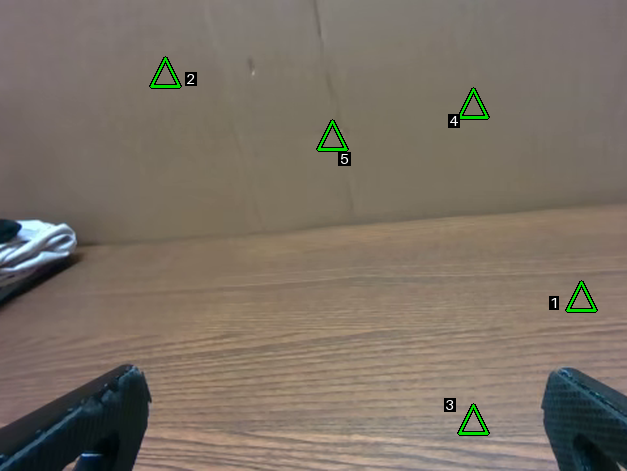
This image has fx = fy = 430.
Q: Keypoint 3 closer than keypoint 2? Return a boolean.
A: true
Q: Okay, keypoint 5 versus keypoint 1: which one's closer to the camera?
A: keypoint 1
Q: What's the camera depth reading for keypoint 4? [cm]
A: 53.7 cm
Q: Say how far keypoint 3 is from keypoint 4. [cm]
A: 40.0 cm
